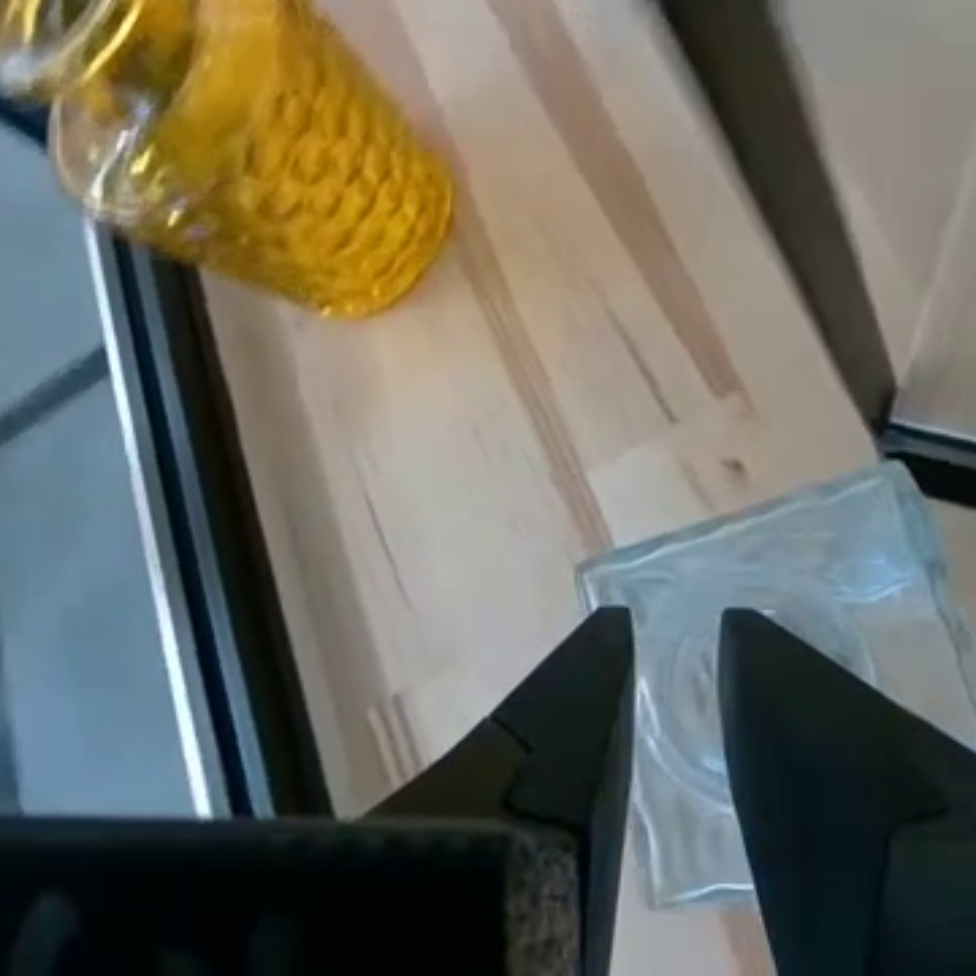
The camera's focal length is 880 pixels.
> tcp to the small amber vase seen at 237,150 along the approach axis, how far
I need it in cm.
About 10.9 cm
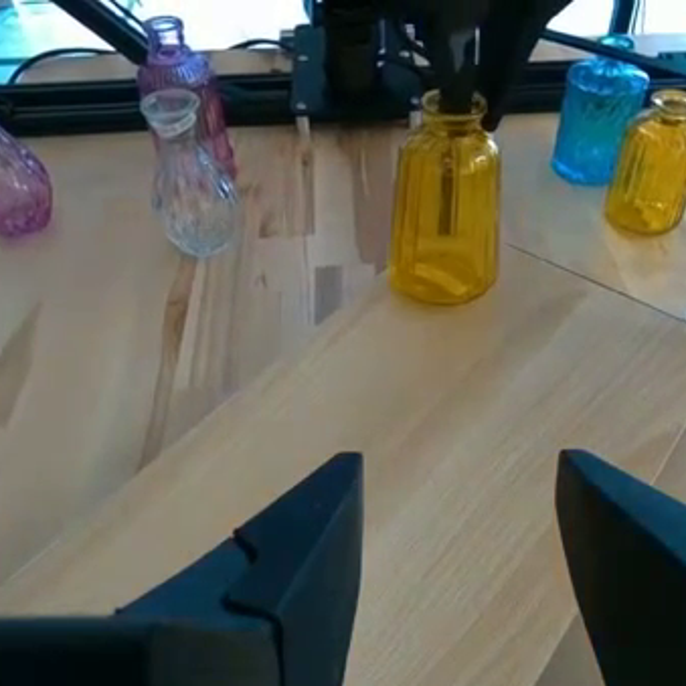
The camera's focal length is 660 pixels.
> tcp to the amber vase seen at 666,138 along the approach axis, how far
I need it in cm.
About 39.8 cm
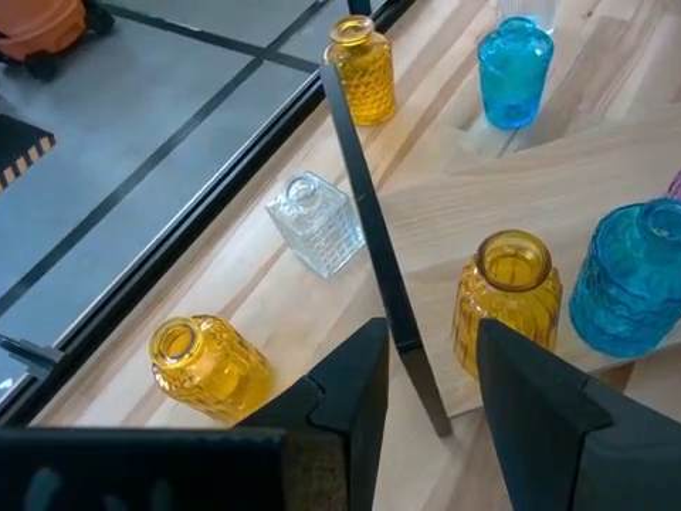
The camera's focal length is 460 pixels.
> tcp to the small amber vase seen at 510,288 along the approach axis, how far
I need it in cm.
About 10.4 cm
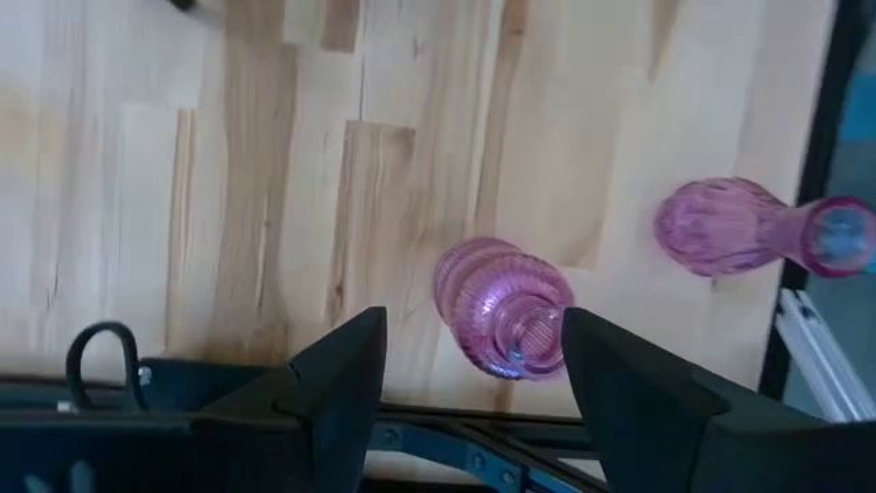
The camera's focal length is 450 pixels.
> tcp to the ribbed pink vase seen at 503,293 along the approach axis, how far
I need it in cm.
About 7.9 cm
